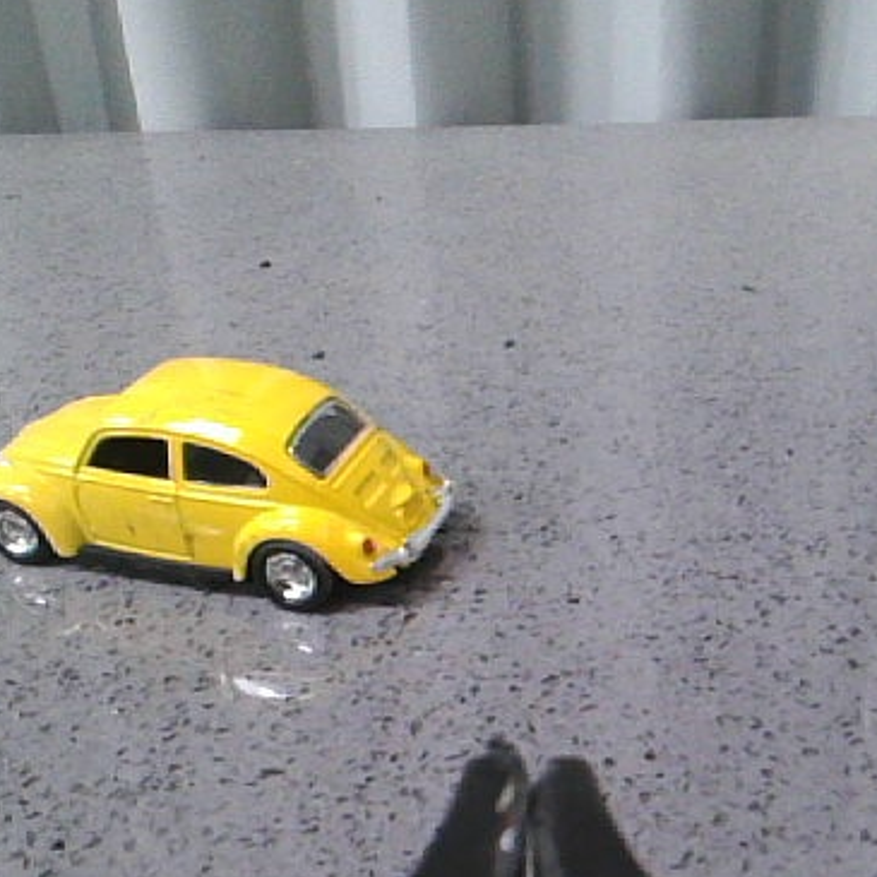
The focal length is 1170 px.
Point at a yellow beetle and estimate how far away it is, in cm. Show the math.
Position in the image: (229, 464)
Edge pixels: (14, 441), (447, 515)
Apparent size = √((447 - 14)² + (515 - 441)²) = 439 px
True size ≈ 10.1 cm
Depth = focal length × true size / apparent size = 1170 × 10.1 / 439 = 26.9 cm
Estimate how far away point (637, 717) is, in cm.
22.0
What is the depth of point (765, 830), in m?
0.20
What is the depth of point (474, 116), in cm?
63.0
